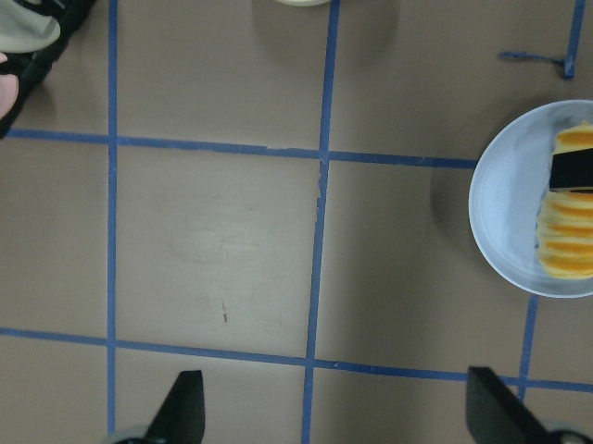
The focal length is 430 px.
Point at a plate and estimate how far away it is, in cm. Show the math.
Position in the image: (511, 175)
Edges: (530, 111), (530, 291)
Apparent span = 291 - 111 = 180 px
Actual span ~ 18.7 cm
Distance from the camera = focal length * actual span / apparent span = 430 * 18.7 / 180 = 44.7 cm
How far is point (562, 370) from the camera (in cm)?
48.1
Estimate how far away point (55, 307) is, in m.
0.526
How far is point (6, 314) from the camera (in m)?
0.533
